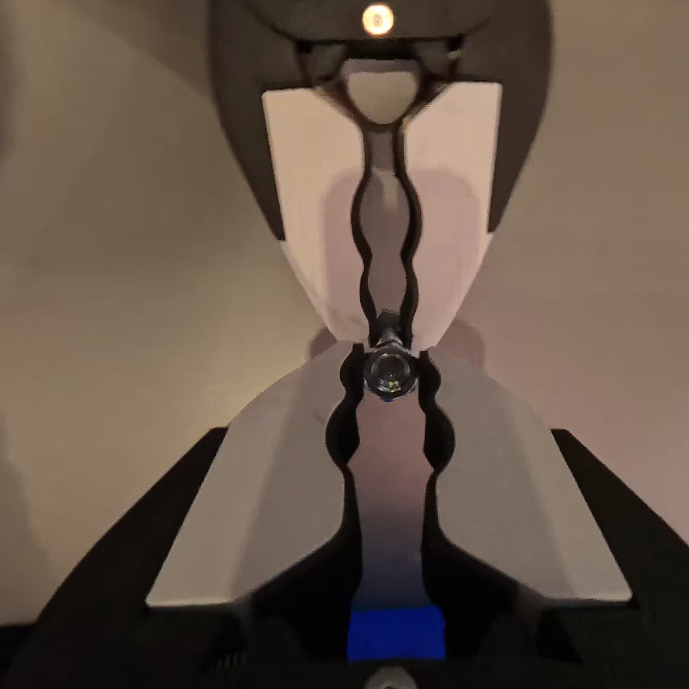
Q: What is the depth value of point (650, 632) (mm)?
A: Point (650, 632) sits about 53 millimeters away.
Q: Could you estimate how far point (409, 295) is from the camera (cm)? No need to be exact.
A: Maybe 16 centimeters.
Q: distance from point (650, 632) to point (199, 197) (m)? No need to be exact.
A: Estimated: 0.27 meters.
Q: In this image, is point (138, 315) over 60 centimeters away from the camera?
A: no
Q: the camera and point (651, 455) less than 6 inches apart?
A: no
